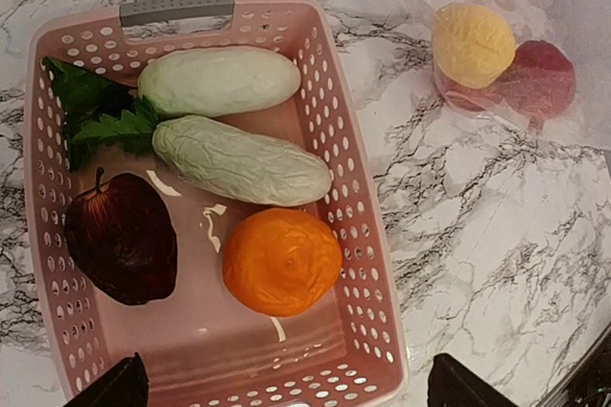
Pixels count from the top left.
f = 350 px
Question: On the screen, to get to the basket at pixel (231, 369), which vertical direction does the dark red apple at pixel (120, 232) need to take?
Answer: Down.

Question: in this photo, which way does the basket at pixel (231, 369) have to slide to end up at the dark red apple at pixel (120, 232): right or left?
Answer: Left.

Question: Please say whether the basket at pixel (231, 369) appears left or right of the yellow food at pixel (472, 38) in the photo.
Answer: Left.

